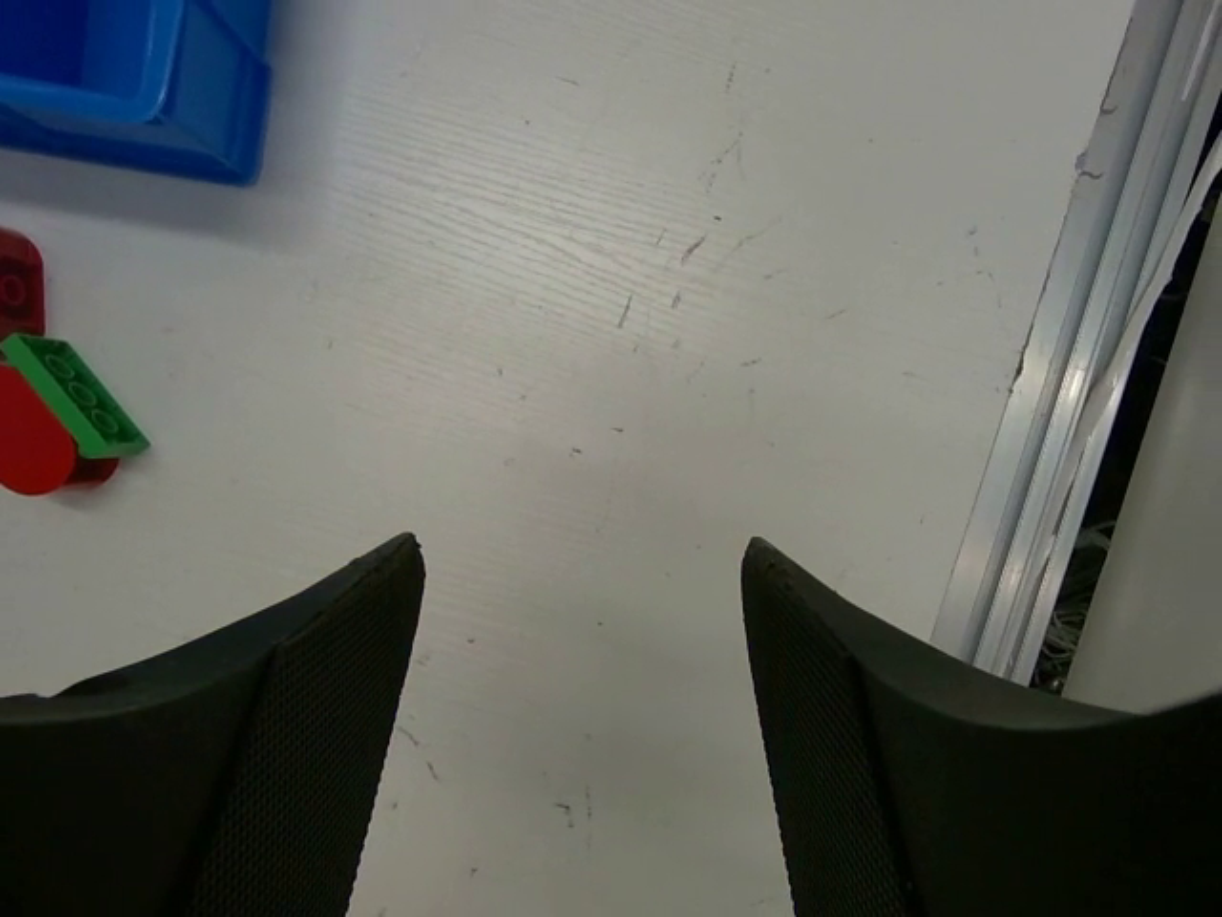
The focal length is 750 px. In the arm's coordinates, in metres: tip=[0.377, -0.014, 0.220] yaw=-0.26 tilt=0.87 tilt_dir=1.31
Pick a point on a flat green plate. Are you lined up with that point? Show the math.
Flat green plate: pixel (75, 396)
Going straight down, the gripper lands at: (597, 495)
Error right in the picture ~ -0.233 m
Error up in the picture ~ 0.045 m
Picture right, in the arm's axes = (cos(yaw), sin(yaw)) = (cos(-0.26), sin(-0.26)) = (0.966, -0.257)
Picture up, in the arm's axes = (-sin(yaw), cos(yaw)) = (0.257, 0.966)
Move = error right * picture right + error up * picture up = -0.233 * (0.966, -0.257) + 0.045 * (0.257, 0.966) = (-0.214, 0.103) m
Target = tip + move = (0.377, -0.014) + (-0.214, 0.103) = (0.163, 0.089) m
Distance to move = sqrt((-0.214)**2 + 0.103**2) = 0.237 m
Lined up (within 0.02 m)? 0.237 >= 0.02, so no
